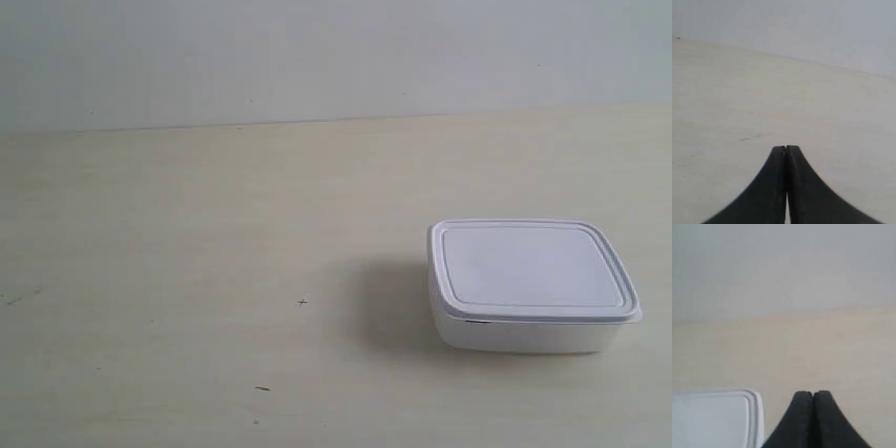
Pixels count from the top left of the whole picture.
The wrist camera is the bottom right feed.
- The white box at x=674, y=438 within 200 mm of the fingers' ends? Yes or no?
- no
